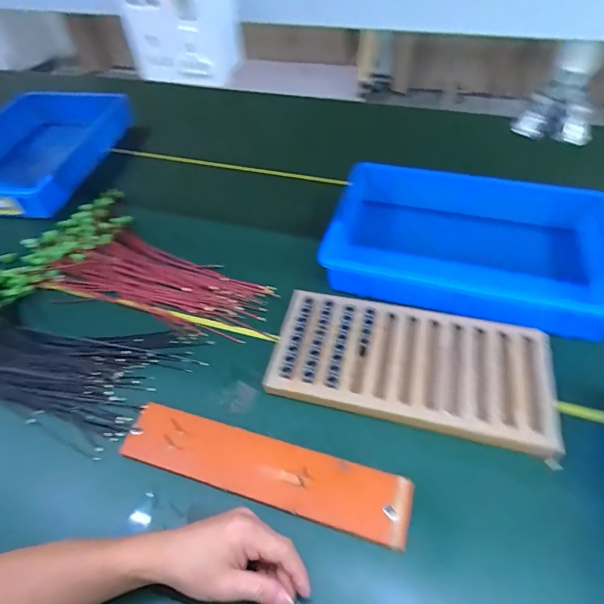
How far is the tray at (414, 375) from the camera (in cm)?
56.3
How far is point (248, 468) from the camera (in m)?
0.48
